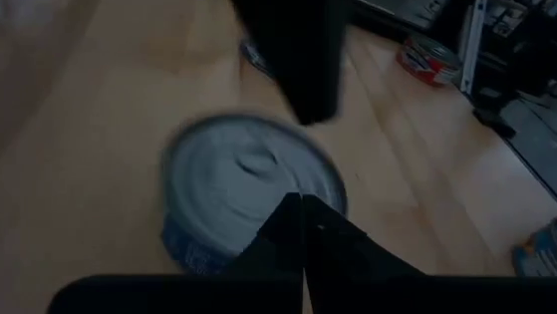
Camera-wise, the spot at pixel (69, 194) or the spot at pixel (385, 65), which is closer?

the spot at pixel (69, 194)

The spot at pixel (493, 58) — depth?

0.584 meters

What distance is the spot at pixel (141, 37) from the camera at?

0.254 meters

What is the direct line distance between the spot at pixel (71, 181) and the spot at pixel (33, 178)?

0.015 meters

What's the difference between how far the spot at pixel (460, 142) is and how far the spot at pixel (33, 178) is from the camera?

0.200 meters

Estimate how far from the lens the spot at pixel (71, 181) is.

0.147 meters

